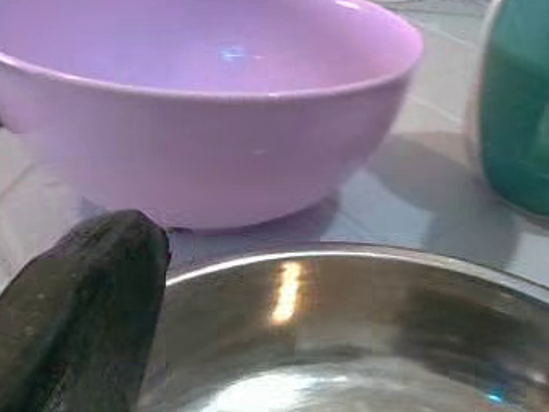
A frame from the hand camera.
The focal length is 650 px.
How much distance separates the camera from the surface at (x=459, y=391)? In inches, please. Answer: about 6.2 inches
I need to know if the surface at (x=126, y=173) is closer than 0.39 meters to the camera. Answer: yes
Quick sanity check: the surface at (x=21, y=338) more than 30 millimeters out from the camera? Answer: yes
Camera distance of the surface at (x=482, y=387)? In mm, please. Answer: about 157 millimeters
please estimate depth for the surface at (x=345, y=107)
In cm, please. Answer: about 16.3 centimeters
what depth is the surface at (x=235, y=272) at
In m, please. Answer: about 0.150 meters
